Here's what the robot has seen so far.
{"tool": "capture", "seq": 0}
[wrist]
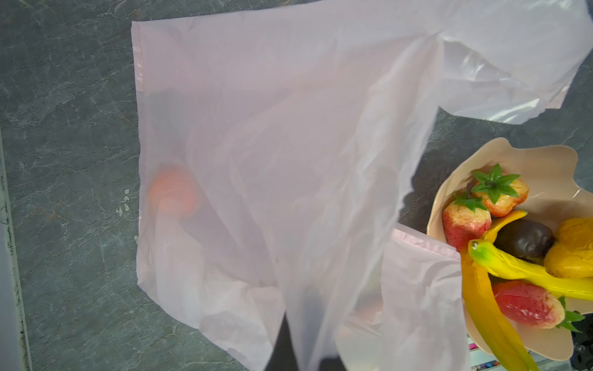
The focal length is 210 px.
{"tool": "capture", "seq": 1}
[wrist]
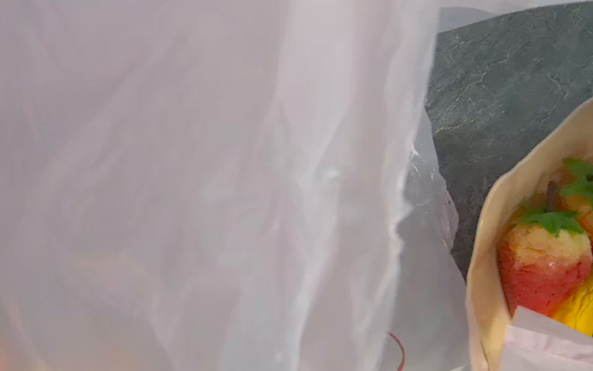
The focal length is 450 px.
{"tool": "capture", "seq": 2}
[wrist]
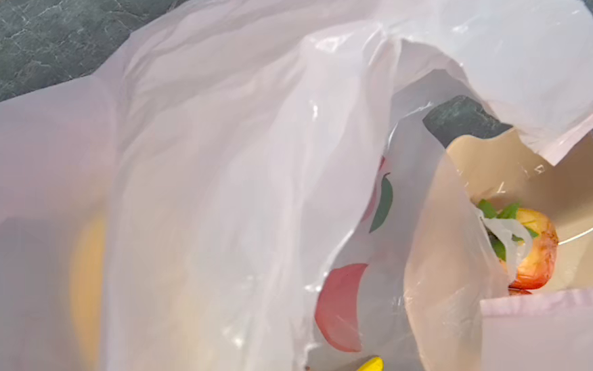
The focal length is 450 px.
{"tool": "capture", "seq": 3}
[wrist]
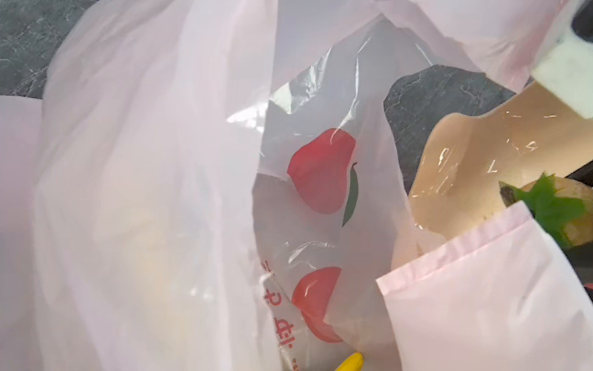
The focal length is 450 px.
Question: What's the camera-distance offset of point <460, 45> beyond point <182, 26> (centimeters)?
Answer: Roughly 8.4 centimeters.

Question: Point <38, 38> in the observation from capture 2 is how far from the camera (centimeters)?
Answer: Roughly 34.1 centimeters.

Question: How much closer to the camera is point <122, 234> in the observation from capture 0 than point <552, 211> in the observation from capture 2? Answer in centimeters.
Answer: 7.1 centimeters.

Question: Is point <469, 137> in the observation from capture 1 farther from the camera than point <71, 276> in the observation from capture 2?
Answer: Yep.

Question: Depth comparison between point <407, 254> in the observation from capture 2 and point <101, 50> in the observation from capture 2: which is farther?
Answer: Point <101, 50> in the observation from capture 2.

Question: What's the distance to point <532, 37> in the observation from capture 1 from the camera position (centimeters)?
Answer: Roughly 38.2 centimeters.

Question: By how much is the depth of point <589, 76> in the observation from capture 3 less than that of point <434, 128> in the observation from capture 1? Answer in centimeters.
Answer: 19.9 centimeters.

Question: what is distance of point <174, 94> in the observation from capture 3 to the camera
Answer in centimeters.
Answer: Roughly 8.3 centimeters.

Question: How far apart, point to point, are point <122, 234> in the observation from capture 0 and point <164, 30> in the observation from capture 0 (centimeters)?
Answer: Roughly 28.7 centimeters.

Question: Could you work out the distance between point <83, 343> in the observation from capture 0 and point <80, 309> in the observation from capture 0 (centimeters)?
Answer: Roughly 4.3 centimeters.

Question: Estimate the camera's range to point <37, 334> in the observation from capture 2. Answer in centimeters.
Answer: Roughly 27.8 centimeters.

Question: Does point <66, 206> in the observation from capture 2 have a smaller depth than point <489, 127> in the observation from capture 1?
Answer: Yep.

